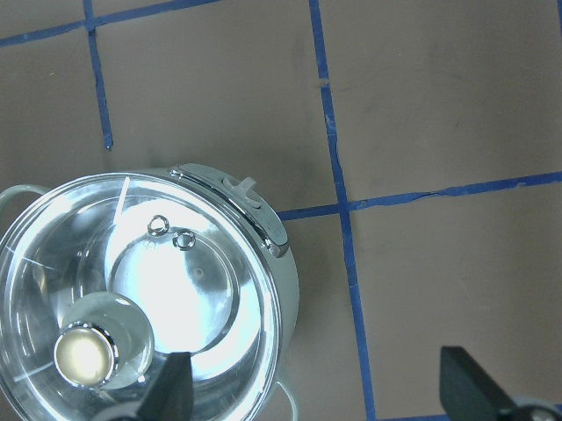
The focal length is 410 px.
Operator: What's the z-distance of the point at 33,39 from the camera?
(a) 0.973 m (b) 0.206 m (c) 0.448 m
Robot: c
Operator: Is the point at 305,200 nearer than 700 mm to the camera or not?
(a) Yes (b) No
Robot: a
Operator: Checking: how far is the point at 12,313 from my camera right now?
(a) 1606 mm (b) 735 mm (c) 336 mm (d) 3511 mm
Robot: c
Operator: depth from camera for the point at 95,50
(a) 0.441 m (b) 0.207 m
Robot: a
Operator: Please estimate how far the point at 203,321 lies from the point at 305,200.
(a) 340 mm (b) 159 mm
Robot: b
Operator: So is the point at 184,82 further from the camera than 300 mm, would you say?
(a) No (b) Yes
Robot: b
